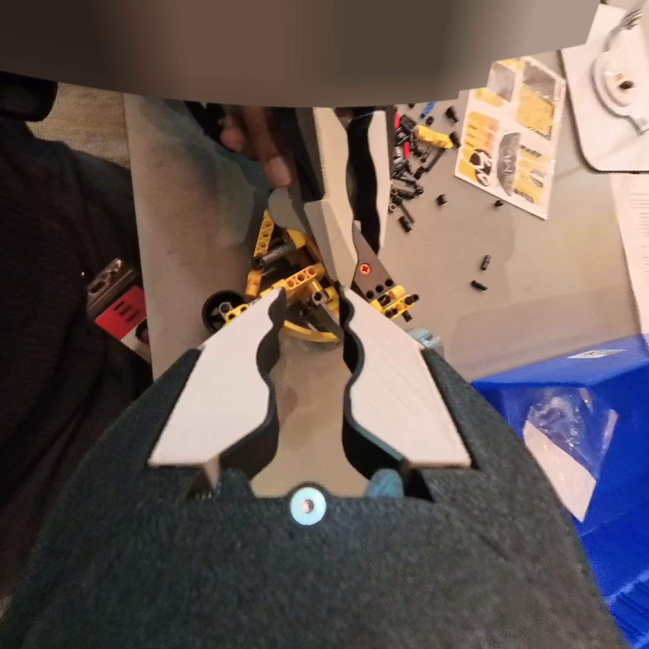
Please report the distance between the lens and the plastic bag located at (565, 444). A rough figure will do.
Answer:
Depth: 32 centimeters.
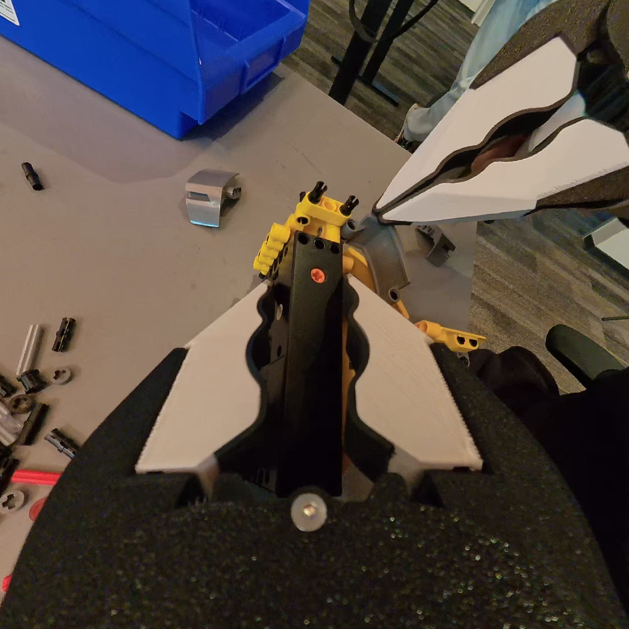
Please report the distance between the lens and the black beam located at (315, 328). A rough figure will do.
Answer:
Depth: 13 centimeters.
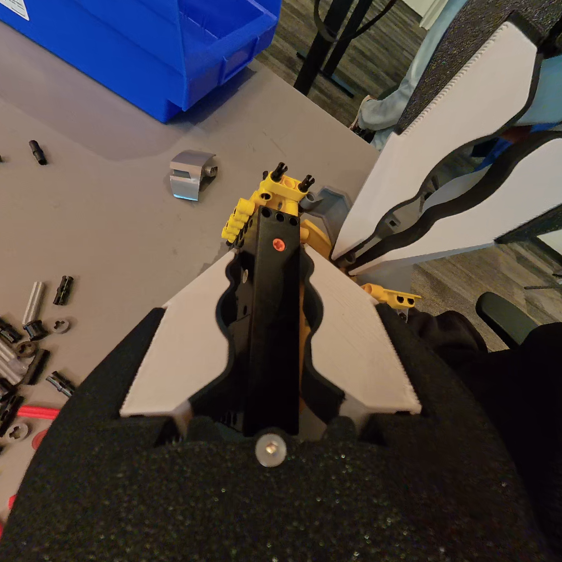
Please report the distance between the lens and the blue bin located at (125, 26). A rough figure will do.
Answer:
Depth: 17 centimeters.
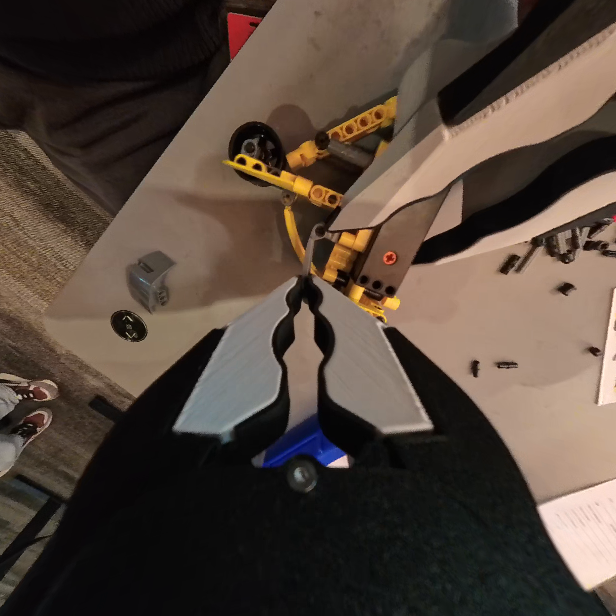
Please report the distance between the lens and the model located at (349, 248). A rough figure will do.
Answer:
Depth: 16 centimeters.
